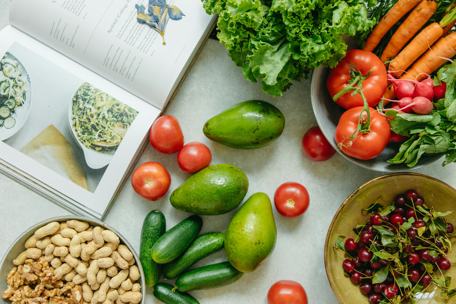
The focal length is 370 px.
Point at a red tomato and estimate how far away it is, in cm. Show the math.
Location: (368, 84)
Edge pixels: (329, 92), (384, 66)
Span in pixels = √((384 - 329)² + (92 - 66)²) = 61 px
True span ≈ 8.2 cm
Distance from the camera = focal length · true span / span in pixels = 370 · 8.2 / 61 = 49.7 cm
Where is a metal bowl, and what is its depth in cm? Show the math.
Location: (331, 121)
Edge pixels: (310, 93), (407, 171)
Span in pixels = √((407 - 310)² + (171 - 93)²) = 124 px
True span ≈ 17.7 cm
Distance from the camera = focal length · true span / span in pixels = 370 · 17.7 / 124 = 52.8 cm
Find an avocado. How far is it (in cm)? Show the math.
Location: (246, 125)
Edge pixels: (203, 131), (284, 120)
Span in pixels = √((284 - 203)² + (131 - 120)²) = 82 px
True span ≈ 11.9 cm
Distance from the camera = focal length · true span / span in pixels = 370 · 11.9 / 82 = 53.7 cm
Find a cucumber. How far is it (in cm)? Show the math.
Location: (147, 244)
Edge pixels: (147, 285), (154, 210)
Span in pixels = √((154 - 147)² + (285 - 210)²) = 75 px
True span ≈ 11.3 cm
Distance from the camera = focal length · true span / span in pixels = 370 · 11.3 / 75 = 55.7 cm
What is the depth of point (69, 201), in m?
0.572
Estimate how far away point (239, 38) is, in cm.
47.1
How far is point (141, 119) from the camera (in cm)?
55.9
